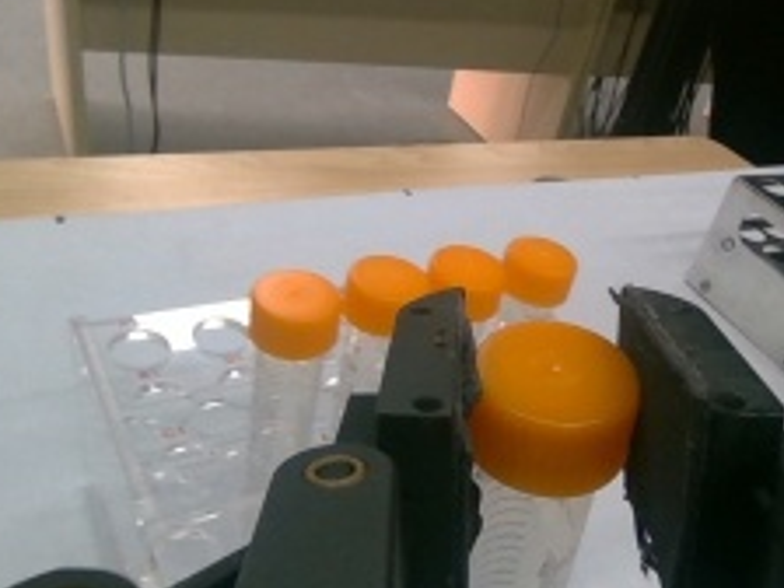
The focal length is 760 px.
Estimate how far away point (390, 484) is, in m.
0.070
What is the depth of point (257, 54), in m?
1.501
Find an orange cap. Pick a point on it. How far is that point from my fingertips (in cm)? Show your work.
Where the fingertips would meet: pixel (533, 386), depth ≈ 11.2 cm
Orange cap: pixel (561, 386), depth ≈ 9.7 cm
Forward = object depth − fingertip depth = 9.7 − 11.2 = -1.5 cm
Right of the fingertips ≈ 0.2 cm
Down from the fingertips ≈ -0.1 cm
Total distance = √(forward² + right² + down²) = √((-1.5)² + 0.2² + (-0.1)²) = 1.5 cm
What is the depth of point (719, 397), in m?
0.079
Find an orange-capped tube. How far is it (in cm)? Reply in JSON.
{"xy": [463, 264], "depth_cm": 19.8}
